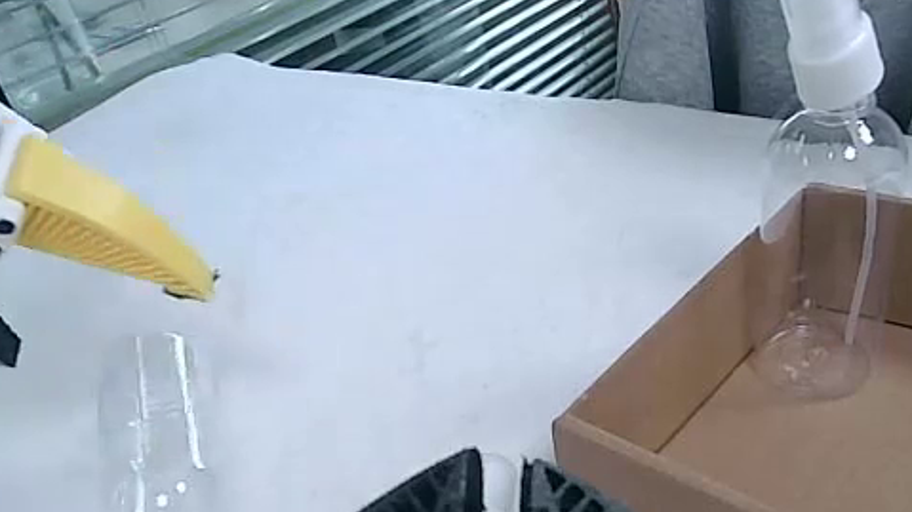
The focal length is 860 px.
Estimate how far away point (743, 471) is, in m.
0.286
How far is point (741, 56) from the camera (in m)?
0.507
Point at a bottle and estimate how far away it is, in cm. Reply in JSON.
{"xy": [817, 299], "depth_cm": 30.2}
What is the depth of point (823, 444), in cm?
29.1
